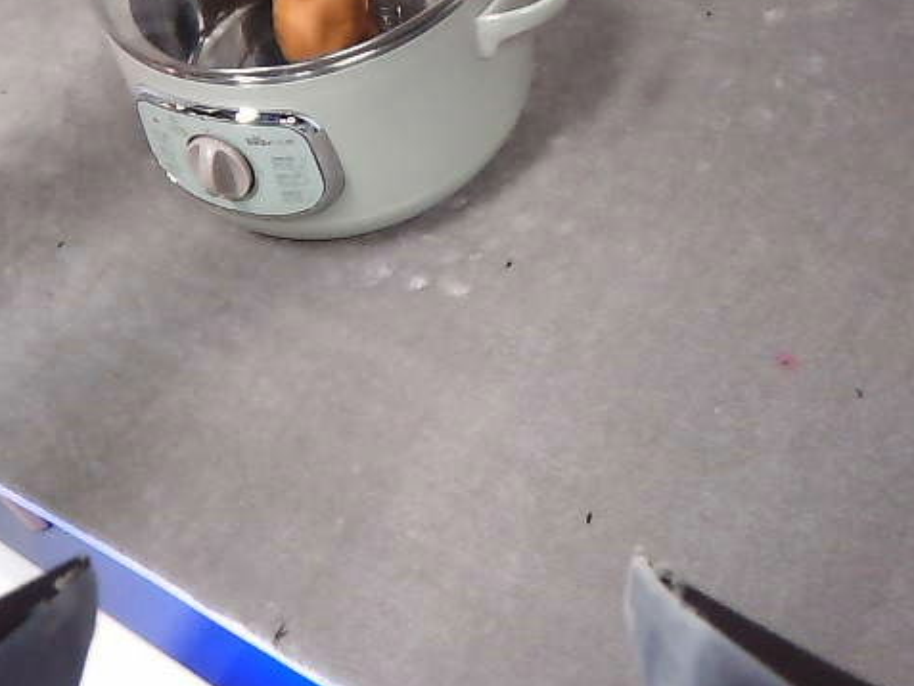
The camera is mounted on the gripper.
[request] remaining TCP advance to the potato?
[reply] 17.0 inches
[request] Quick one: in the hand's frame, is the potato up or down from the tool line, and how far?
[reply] up 4.4 inches
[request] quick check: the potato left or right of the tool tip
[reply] left
